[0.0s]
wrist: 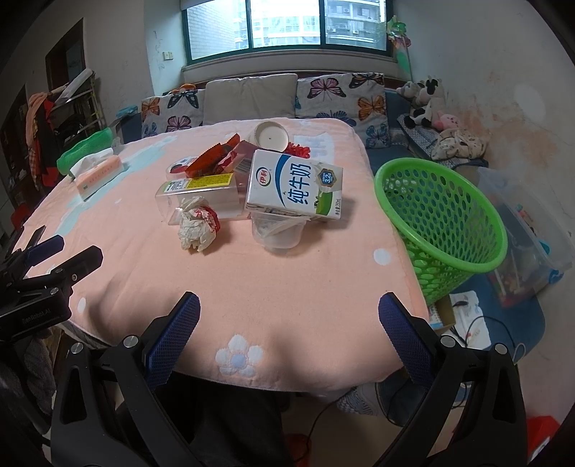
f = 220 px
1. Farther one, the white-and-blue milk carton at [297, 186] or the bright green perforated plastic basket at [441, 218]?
the bright green perforated plastic basket
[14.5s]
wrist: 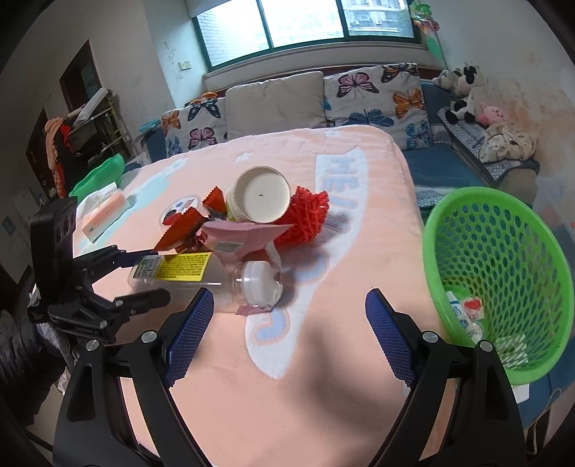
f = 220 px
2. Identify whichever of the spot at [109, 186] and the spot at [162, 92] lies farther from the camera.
the spot at [162, 92]
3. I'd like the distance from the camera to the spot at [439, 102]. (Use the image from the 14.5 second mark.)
roughly 89.1 centimetres
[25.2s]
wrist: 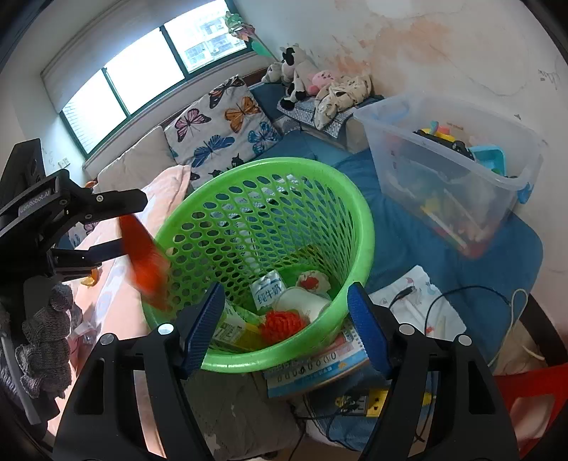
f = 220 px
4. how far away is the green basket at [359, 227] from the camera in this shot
roughly 18.2 centimetres
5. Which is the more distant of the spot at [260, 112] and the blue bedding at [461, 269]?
the spot at [260, 112]
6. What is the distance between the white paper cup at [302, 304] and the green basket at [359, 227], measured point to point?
roughly 16.2 centimetres
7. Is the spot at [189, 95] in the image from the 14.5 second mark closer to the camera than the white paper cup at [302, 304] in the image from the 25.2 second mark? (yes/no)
no
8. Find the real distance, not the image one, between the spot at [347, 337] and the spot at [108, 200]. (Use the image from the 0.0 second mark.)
roughly 52.5 centimetres
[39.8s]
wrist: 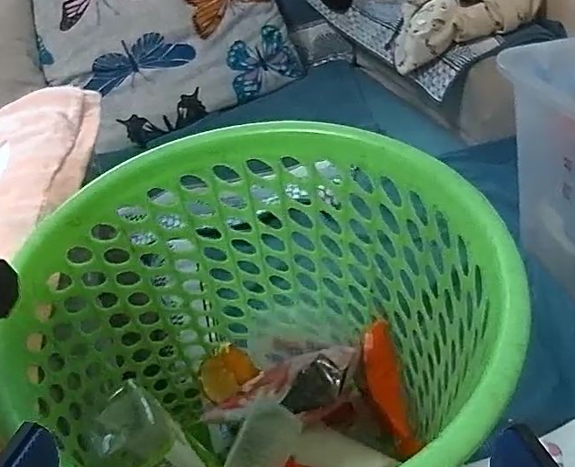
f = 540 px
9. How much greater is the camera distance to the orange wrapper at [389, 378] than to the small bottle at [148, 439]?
roughly 11.1 centimetres
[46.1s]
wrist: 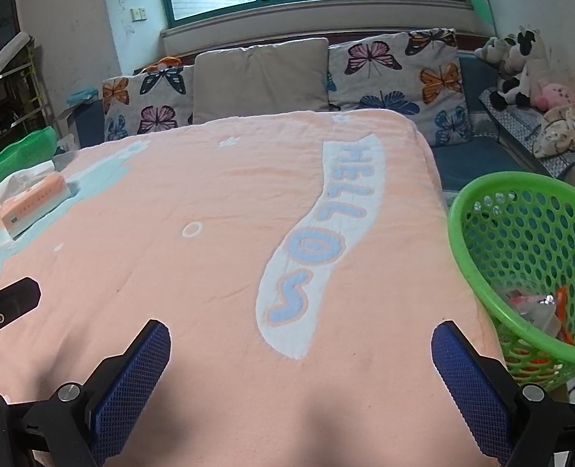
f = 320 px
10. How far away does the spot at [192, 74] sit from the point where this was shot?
roughly 125.1 centimetres
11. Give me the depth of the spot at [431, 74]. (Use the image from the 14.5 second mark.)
roughly 93.3 centimetres
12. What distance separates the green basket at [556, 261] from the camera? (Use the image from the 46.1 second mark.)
roughly 34.3 centimetres
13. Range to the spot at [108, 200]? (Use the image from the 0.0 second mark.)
roughly 37.3 centimetres
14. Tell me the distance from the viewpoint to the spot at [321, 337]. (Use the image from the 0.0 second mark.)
roughly 17.6 centimetres
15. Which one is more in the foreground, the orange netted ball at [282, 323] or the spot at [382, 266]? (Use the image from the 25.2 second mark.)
the orange netted ball at [282, 323]
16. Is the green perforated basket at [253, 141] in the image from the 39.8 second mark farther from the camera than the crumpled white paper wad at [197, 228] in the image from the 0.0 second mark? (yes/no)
yes
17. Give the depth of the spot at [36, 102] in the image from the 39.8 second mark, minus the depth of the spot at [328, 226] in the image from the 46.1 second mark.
21.6 centimetres
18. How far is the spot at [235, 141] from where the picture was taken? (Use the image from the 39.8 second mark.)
roughly 35.1 centimetres
